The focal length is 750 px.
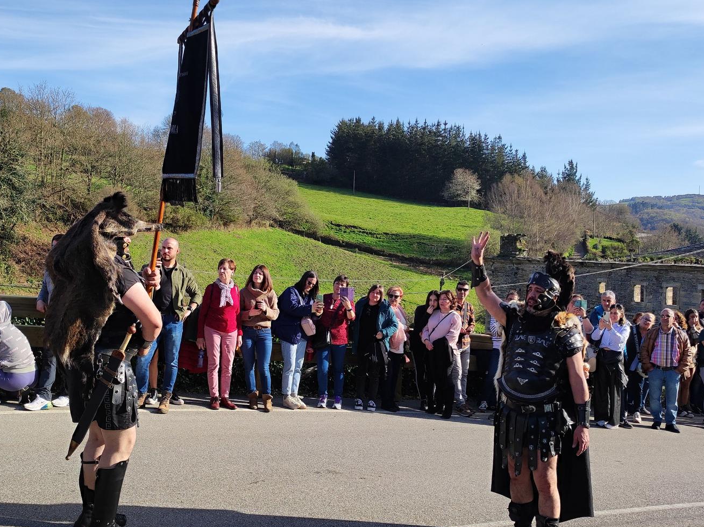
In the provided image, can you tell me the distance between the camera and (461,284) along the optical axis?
471 inches

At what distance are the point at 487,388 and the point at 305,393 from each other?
2.87 meters

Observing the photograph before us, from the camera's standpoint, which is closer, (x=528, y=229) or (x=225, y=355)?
(x=225, y=355)

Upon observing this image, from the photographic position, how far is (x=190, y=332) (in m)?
9.97

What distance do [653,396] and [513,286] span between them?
158 feet

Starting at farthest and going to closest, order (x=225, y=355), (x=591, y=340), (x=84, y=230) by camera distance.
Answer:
1. (x=591, y=340)
2. (x=225, y=355)
3. (x=84, y=230)

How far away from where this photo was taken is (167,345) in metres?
9.32

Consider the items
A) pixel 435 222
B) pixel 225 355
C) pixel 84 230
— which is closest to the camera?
pixel 84 230

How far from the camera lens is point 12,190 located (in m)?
27.8

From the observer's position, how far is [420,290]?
46476 millimetres

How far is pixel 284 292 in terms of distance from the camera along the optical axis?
1060 centimetres

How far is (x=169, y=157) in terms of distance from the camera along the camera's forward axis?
617 centimetres

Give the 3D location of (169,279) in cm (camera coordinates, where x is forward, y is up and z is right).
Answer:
(932, -21, -231)

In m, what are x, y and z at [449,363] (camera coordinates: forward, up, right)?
(11.38, -1.50, 1.45)

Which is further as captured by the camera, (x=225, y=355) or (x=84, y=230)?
(x=225, y=355)

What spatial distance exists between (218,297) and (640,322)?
7776 millimetres

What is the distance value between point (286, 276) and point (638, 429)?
105 feet

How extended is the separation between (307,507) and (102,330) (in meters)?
2.23

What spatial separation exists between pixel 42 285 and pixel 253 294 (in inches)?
109

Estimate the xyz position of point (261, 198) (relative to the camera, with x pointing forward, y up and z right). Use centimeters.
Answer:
(5037, 439, -618)

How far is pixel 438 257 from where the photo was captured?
6037 centimetres

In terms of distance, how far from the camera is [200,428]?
26.6ft

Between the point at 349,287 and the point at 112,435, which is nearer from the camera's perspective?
the point at 112,435
